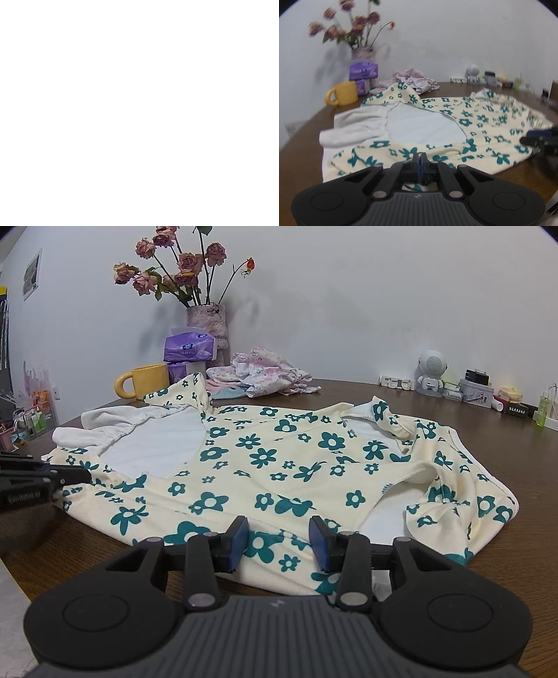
How far from the camera would you say the yellow mug at pixel (148,384) is?

21.8 inches.

How far from the camera would you say pixel (65,470) is?

7.2 inches.

How far from the camera would you say pixel (413,499) is?

7.5 inches.

How far from the camera would you say pixel (240,573) is?

5.3 inches.

How far from the camera would you say the brown table at pixel (436,407) is?

20.2 inches.

